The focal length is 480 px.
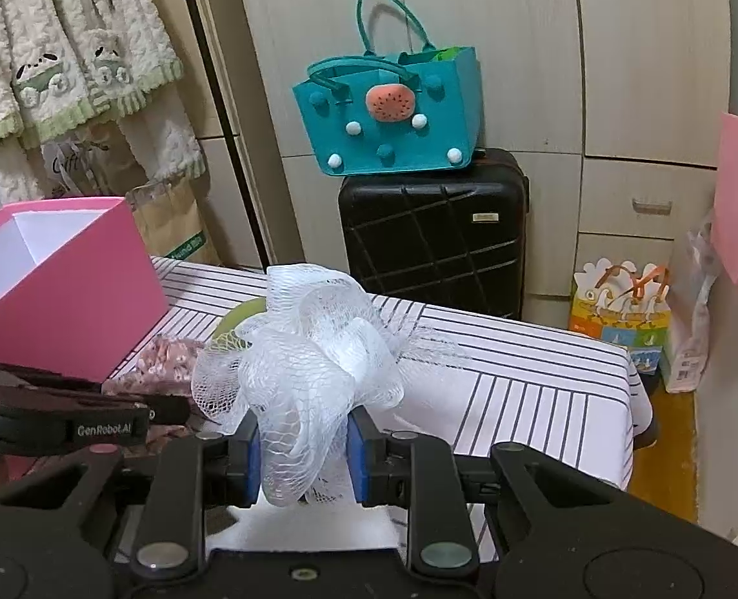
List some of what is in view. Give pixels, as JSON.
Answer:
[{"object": "white mesh pouf", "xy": [317, 352]}]

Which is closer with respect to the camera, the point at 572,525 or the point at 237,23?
the point at 572,525

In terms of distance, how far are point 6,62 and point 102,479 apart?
1.042 metres

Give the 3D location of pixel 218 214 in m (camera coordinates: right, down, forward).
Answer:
(-0.448, -0.258, 1.378)

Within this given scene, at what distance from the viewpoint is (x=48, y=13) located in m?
0.715

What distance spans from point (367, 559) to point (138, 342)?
0.340 metres

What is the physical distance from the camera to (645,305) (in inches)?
36.41

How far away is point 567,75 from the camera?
0.810 meters

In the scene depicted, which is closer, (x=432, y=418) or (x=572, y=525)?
(x=572, y=525)

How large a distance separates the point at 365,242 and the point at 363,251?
0.79 inches

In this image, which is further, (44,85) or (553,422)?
(44,85)

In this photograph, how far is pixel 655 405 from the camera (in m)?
0.989

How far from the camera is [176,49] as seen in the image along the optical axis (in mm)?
1049

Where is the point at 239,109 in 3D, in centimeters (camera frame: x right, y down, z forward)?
(-32.8, -49.9, 115.5)

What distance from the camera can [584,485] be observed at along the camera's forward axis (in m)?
0.080

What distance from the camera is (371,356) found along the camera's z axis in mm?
163

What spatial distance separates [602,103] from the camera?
822mm

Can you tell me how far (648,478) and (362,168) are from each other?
0.884m
